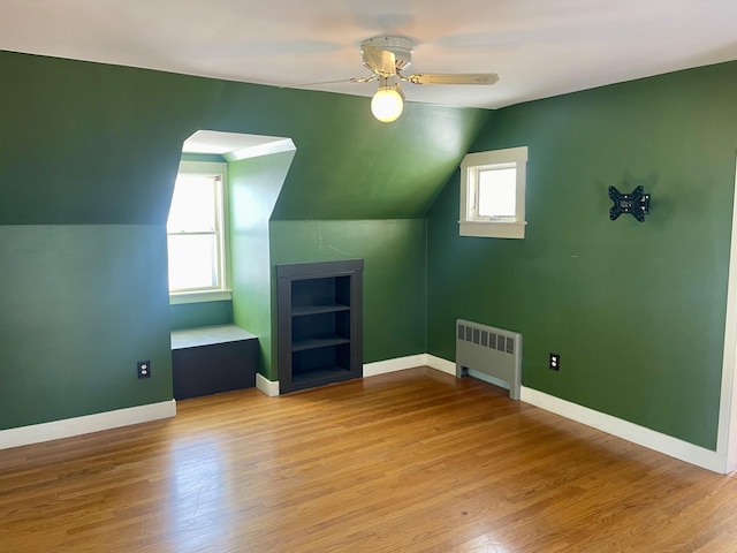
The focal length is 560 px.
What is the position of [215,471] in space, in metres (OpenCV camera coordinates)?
(-0.89, 1.14, 3.24)

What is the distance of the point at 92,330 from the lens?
3809mm

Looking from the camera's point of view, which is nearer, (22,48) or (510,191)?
(22,48)

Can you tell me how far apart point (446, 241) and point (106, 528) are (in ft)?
11.4

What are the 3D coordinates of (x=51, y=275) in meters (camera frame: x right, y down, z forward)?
(-2.08, 0.00, 3.63)

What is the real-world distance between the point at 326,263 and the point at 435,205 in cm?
120

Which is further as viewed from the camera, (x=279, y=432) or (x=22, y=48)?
(x=279, y=432)

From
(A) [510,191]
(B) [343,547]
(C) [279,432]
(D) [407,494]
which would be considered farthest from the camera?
(A) [510,191]

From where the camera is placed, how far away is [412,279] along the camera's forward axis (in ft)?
17.4

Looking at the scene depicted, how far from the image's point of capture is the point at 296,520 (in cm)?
275

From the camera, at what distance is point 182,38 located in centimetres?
245

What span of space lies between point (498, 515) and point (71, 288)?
300 cm

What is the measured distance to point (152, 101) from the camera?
318cm

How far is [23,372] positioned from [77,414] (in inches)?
17.4

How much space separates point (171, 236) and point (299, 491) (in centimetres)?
279

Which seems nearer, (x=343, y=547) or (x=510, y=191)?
(x=343, y=547)

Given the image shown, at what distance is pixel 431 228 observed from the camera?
5262mm

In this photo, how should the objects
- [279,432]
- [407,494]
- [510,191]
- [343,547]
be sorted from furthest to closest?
[510,191]
[279,432]
[407,494]
[343,547]

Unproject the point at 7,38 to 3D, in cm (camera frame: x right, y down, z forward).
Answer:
(-159, -105, 244)

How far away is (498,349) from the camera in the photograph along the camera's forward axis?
15.1 feet

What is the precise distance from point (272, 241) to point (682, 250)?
289 cm

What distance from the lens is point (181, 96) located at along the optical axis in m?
3.21

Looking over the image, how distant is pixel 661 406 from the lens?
347 cm
